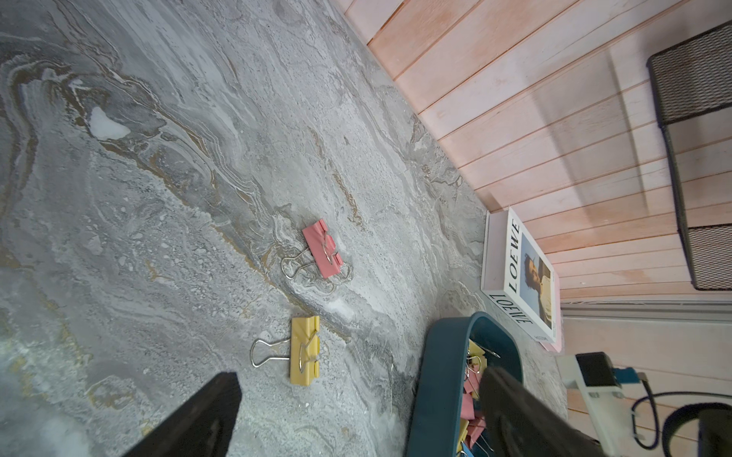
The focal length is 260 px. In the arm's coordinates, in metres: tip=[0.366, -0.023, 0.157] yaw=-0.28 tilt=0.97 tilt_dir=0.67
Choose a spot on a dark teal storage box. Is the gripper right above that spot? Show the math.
Dark teal storage box: pixel (435, 416)
Spot straight below the gripper: (241, 343)
Offset right in the picture ≈ 0.191 m
Offset up in the picture ≈ -0.078 m
Picture right, in the arm's axes = (cos(yaw), sin(yaw)) = (cos(-0.28), sin(-0.28)) = (0.961, -0.276)
Picture up, in the arm's axes = (-sin(yaw), cos(yaw)) = (0.276, 0.961)
Move = offset right · picture right + offset up · picture up = 0.191 · (0.961, -0.276) + (-0.078) · (0.276, 0.961) = (0.162, -0.128) m
Goal = tip + move = (0.366, -0.023) + (0.162, -0.128) = (0.528, -0.151) m
Length of the move = √(0.162² + (-0.128)²) = 0.206 m
Lined up (within 0.02 m)? 0.206 ≥ 0.02, so no
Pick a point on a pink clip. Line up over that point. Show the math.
Pink clip: pixel (321, 243)
Spot straight below the gripper: (241, 343)
Offset right in the picture ≈ 0.057 m
Offset up in the picture ≈ 0.080 m
Picture right, in the arm's axes = (cos(yaw), sin(yaw)) = (cos(-0.28), sin(-0.28)) = (0.961, -0.276)
Picture up, in the arm's axes = (-sin(yaw), cos(yaw)) = (0.276, 0.961)
Move = offset right · picture right + offset up · picture up = 0.057 · (0.961, -0.276) + 0.080 · (0.276, 0.961) = (0.077, 0.061) m
Goal = tip + move = (0.366, -0.023) + (0.077, 0.061) = (0.443, 0.038) m
Length of the move = √(0.077² + 0.061²) = 0.098 m
Lined up before moving (within 0.02 m)? 0.098 ≥ 0.02, so no
